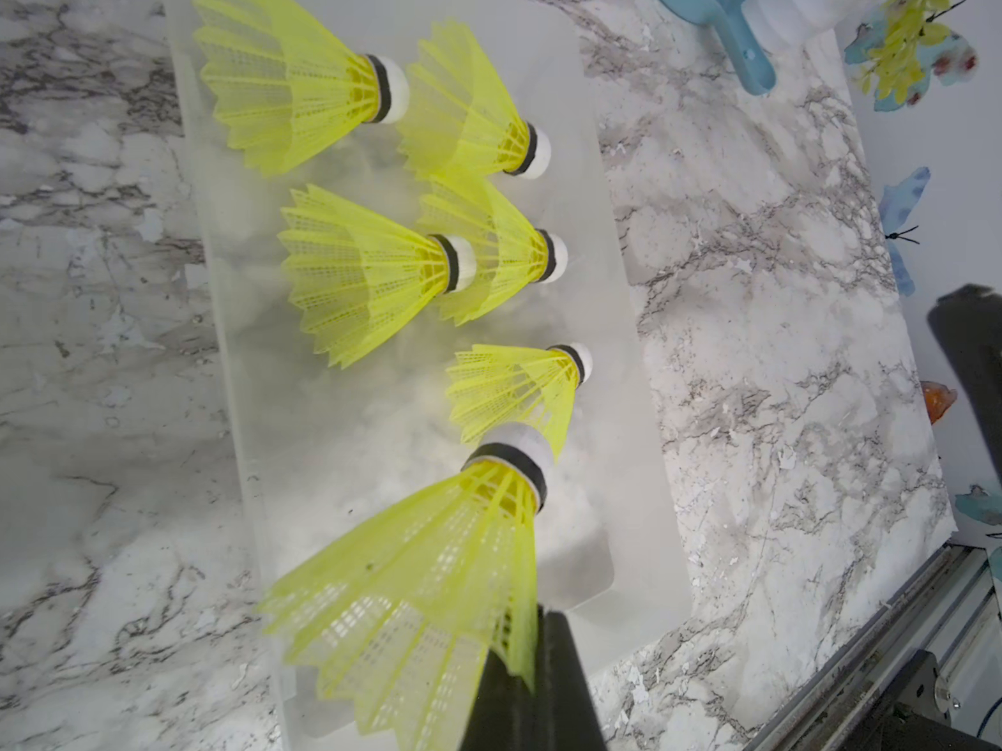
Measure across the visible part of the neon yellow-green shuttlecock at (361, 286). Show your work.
Real size ~ 5.9 cm
Opposite edges: (335, 364), (386, 218)
Size in pixels = sqrt((386 - 335)**2 + (364 - 218)**2) = 155 px
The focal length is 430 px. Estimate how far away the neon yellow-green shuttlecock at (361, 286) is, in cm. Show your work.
Depth = focal length * real size / size in pixels = 430 * 5.9 / 155 = 16.4 cm
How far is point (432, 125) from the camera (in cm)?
19.6
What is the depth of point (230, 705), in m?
0.160
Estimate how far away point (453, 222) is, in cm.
19.8
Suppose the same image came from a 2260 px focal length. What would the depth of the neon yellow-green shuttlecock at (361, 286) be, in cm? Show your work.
Depth = focal length * real size / size in pixels = 2260 * 5.9 / 155 = 86.0 cm
